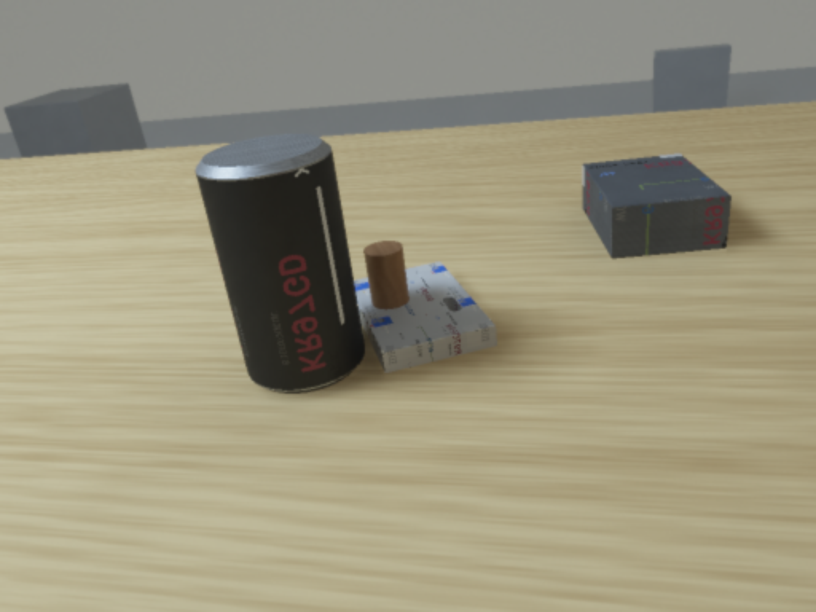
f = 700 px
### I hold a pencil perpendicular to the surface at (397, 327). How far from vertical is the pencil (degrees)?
0°.

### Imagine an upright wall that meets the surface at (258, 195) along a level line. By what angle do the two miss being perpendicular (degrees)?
90°.

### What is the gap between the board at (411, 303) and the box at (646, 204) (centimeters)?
11.0 cm.

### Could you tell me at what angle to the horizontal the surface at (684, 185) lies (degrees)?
0°.

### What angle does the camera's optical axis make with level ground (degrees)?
27°.

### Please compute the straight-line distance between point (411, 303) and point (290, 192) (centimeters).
12.3 cm.

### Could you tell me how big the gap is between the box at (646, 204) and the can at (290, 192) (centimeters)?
18.3 cm.

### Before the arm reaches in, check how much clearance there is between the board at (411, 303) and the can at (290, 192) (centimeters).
0.5 cm.

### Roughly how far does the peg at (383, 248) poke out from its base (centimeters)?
3.4 cm.

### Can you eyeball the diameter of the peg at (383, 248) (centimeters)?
2.3 cm.

